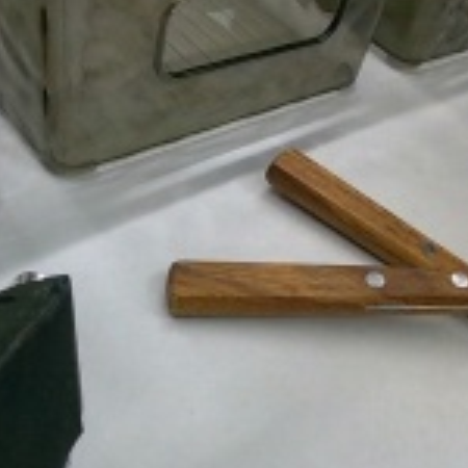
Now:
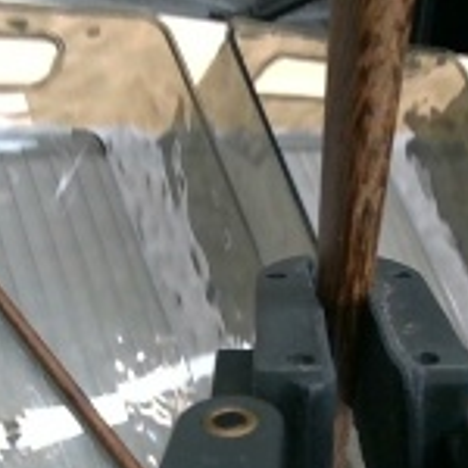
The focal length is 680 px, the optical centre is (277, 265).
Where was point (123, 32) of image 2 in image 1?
out of view
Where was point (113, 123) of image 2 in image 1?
out of view
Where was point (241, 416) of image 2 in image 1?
on the gripper
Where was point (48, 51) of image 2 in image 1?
out of view
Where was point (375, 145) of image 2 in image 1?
moved
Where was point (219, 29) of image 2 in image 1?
out of view
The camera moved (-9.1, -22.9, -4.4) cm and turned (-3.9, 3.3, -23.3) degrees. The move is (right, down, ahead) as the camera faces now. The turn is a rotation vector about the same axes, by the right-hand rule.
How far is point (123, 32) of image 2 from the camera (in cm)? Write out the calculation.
Same point in image 1: out of view, so can't triangulate
Depth ~ 26.3 cm
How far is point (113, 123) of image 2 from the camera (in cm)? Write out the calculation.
Same point in image 1: out of view, so can't triangulate
Depth ~ 30.7 cm
